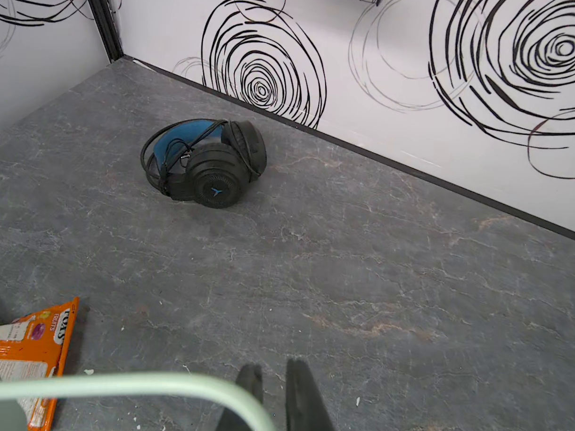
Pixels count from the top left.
Prompt: Assuming grippers parked at each side edge of the image and the closer one picks things up, will the right gripper pick up the orange snack packet at column 26, row 345?
Response: No.

Prompt: To start with the leftmost of the two items in the image, which should the arm pick up, the orange snack packet at column 26, row 345 or the black headphones?
Response: The orange snack packet.

Prompt: If a banner gradually covered the image from the top down, which of the black headphones or the orange snack packet at column 26, row 345 would be hidden first?
Response: The black headphones.

